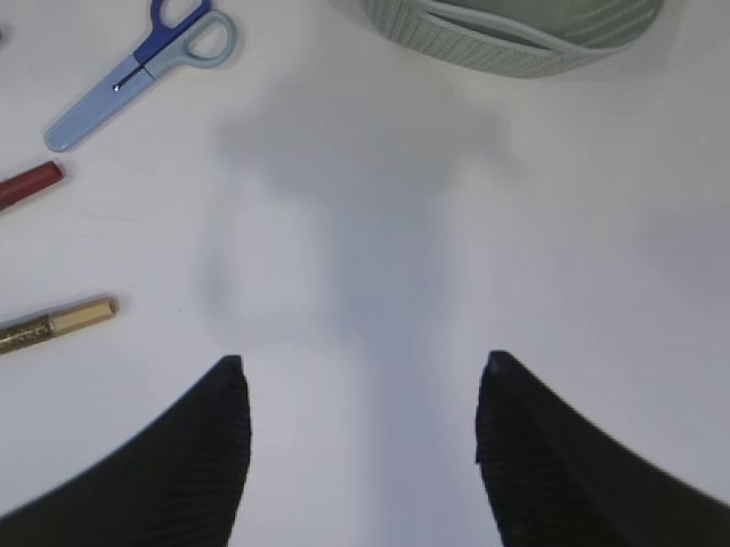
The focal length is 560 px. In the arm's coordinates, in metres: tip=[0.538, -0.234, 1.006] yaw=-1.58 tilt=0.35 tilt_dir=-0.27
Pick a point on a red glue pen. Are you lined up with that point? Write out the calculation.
Red glue pen: pixel (29, 186)
Going straight down, the gripper lands at: (321, 263)
Gap right in the picture ≈ -0.157 m
Gap up in the picture ≈ 0.046 m
Picture right, in the arm's axes = (cos(yaw), sin(yaw)) = (cos(-1.58), sin(-1.58)) = (-0.009, -1.000)
Picture up, in the arm's axes = (-sin(yaw), cos(yaw)) = (1.000, -0.009)
Move = gap right × picture right + gap up × picture up = -0.157 × (-0.009, -1.000) + 0.046 × (1.000, -0.009) = (0.047, 0.157) m
Goal = tip + move = (0.538, -0.234) + (0.047, 0.157) = (0.585, -0.077) m
Distance to move = √(0.047² + 0.157²) = 0.164 m
Lined up (within 0.02 m)? 0.164 ≥ 0.02, so no
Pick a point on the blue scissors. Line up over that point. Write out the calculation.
Blue scissors: pixel (137, 67)
Going straight down, the gripper lands at: (321, 263)
Gap right in the picture ≈ -0.101 m
Gap up in the picture ≈ 0.111 m
Picture right, in the arm's axes = (cos(yaw), sin(yaw)) = (cos(-1.58), sin(-1.58)) = (-0.009, -1.000)
Picture up, in the arm's axes = (-sin(yaw), cos(yaw)) = (1.000, -0.009)
Move = gap right × picture right + gap up × picture up = -0.101 × (-0.009, -1.000) + 0.111 × (1.000, -0.009) = (0.112, 0.100) m
Goal = tip + move = (0.538, -0.234) + (0.112, 0.100) = (0.650, -0.134) m
Distance to move = √(0.112² + 0.100²) = 0.150 m
Already lined up (within 0.02 m)? 0.150 ≥ 0.02, so no
